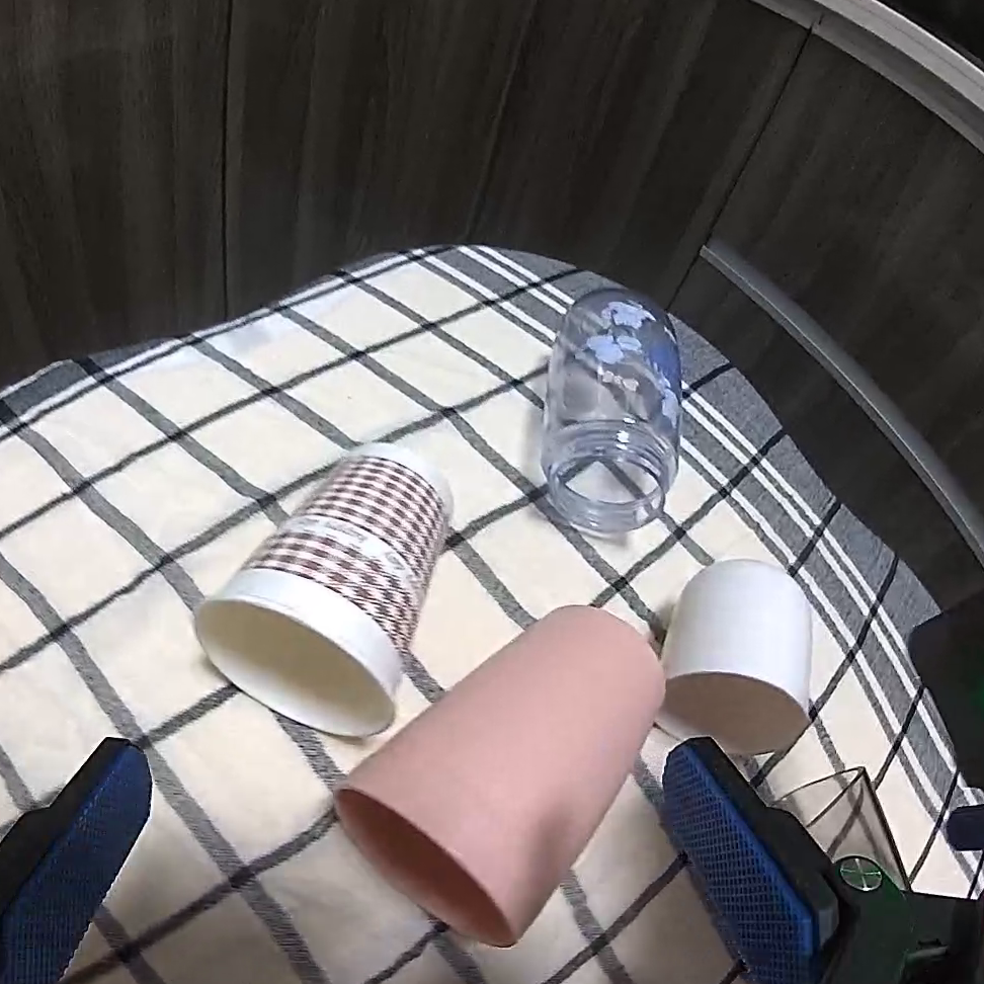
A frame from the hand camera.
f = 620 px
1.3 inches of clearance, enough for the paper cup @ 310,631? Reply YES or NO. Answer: NO
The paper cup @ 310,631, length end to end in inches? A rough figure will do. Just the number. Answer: 4
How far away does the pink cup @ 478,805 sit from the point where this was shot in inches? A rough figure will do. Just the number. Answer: 6
